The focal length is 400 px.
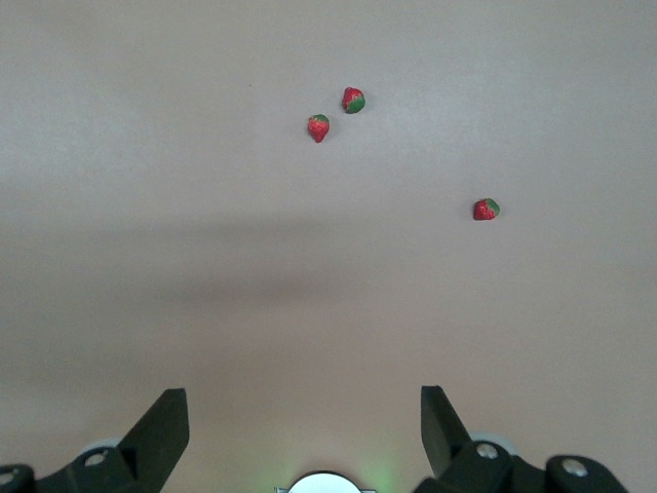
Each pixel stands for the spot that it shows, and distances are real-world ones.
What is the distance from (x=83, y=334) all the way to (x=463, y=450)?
0.750m

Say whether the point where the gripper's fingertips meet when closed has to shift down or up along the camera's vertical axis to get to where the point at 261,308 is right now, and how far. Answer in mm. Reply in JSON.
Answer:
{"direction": "down", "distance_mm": 41}

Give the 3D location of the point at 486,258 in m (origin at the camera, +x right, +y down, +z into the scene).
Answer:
(0.247, 0.016, 0.631)

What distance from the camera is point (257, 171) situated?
0.617 m

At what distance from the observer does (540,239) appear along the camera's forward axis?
620 mm

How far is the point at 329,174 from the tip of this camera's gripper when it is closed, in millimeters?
482

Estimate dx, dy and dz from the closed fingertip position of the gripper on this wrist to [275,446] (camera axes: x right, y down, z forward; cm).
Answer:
(-9.1, 30.2, 55.8)

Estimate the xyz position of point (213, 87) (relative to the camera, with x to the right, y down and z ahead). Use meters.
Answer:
(-0.177, -0.240, 0.593)

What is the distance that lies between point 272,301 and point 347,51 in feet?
1.320

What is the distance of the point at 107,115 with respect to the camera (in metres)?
0.608

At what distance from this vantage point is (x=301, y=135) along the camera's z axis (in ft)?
1.977

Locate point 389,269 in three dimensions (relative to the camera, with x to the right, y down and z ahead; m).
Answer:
(0.094, 0.035, 0.642)

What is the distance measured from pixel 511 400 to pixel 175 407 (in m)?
0.686

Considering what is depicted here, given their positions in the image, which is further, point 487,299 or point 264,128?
point 487,299

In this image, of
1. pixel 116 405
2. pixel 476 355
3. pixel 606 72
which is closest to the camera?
pixel 606 72

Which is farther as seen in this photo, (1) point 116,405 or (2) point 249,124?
(1) point 116,405

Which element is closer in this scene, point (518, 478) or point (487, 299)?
point (518, 478)

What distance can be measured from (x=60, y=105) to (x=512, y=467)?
741 millimetres

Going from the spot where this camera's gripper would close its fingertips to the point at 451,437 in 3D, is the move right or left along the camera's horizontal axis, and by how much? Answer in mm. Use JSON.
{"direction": "right", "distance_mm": 46}

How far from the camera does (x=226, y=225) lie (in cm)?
63.7

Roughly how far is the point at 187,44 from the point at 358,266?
16.62 inches

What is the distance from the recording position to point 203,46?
58.1 cm

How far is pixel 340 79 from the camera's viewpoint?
1.913ft

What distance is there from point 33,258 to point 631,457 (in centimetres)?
108.7

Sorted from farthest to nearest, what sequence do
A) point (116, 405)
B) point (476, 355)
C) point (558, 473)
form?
1. point (116, 405)
2. point (476, 355)
3. point (558, 473)

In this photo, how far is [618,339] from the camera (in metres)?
0.647

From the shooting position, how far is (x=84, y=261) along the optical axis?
660 millimetres
